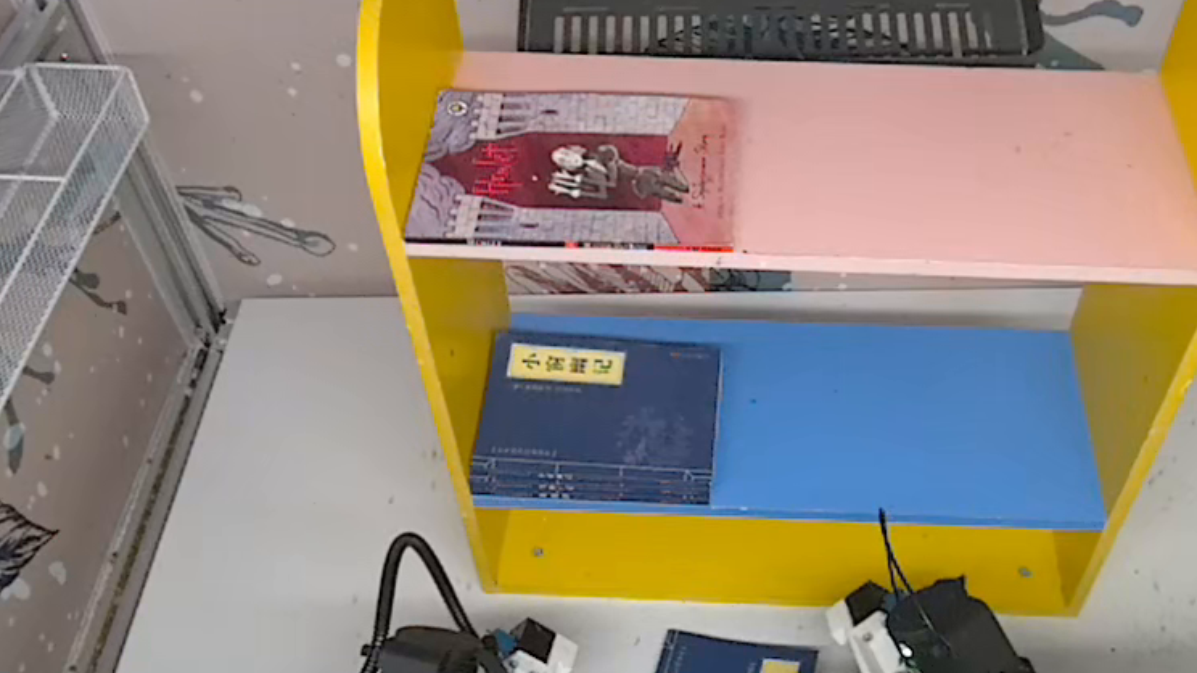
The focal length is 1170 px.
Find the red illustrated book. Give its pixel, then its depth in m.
(502, 166), 0.733 m
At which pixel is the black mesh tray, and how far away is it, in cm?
(658, 0), 96.5 cm
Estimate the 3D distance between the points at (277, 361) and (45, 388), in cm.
24.8
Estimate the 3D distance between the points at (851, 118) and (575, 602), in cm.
46.9
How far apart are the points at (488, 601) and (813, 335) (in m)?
0.359
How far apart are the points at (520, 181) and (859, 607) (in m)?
0.396
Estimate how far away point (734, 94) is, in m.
0.780
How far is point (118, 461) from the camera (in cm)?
115.5
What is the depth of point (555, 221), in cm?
70.5
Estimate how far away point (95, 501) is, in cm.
112.7
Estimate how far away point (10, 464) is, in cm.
95.3
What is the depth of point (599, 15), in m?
0.955
